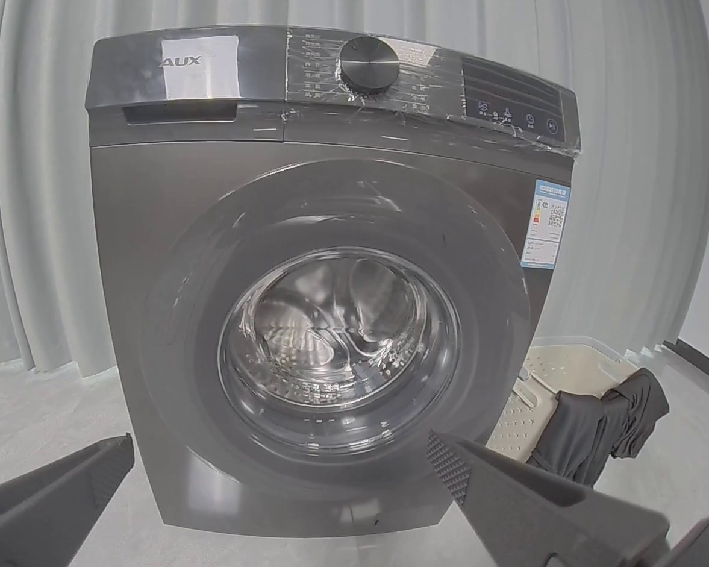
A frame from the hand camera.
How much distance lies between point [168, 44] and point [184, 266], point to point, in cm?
23.0

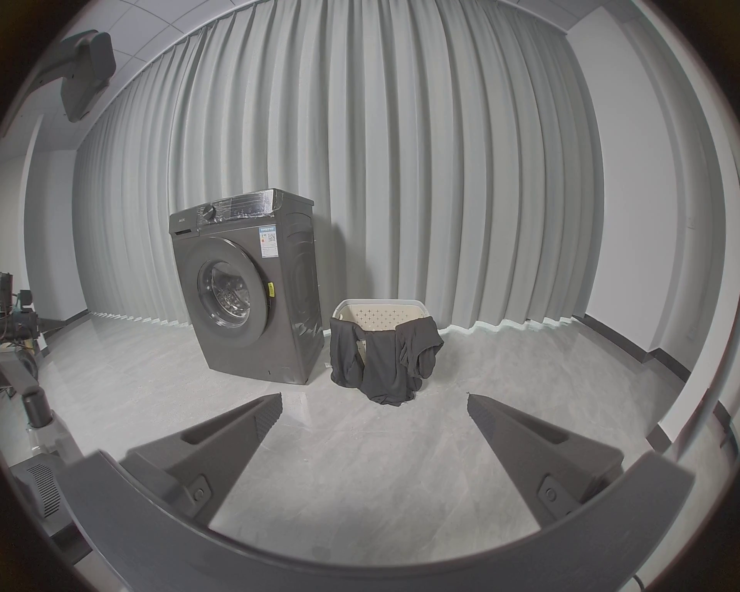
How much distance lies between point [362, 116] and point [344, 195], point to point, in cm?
52.7

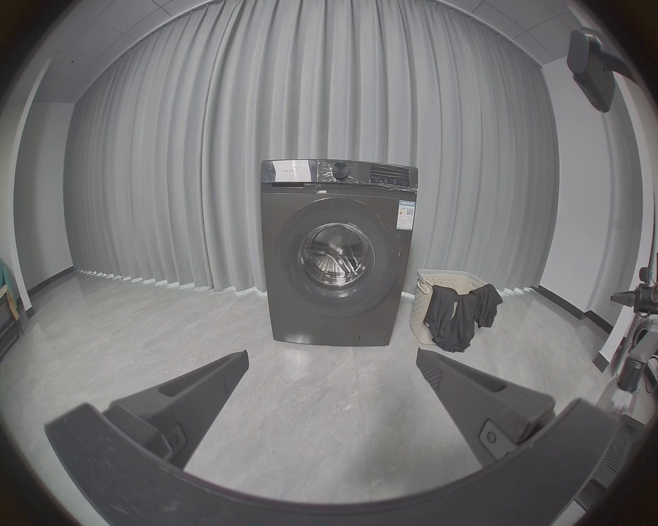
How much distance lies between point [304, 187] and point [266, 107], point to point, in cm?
90.3

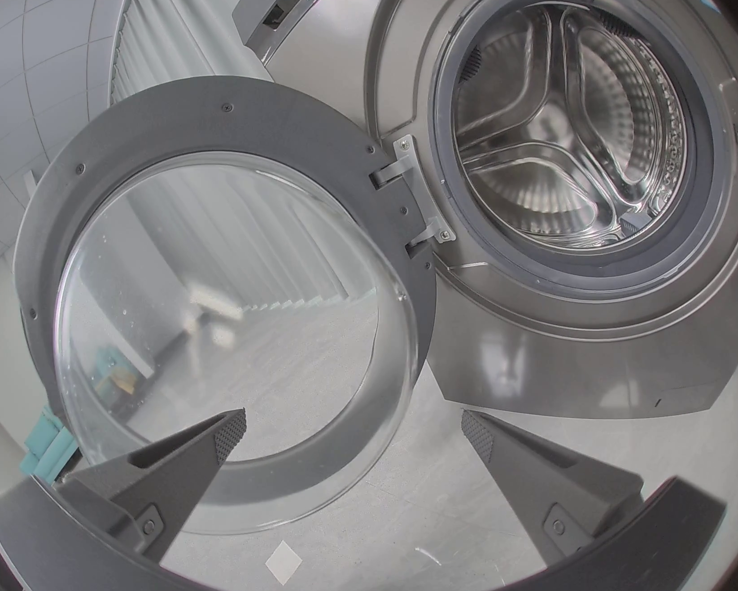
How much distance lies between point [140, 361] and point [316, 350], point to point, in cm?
225.4

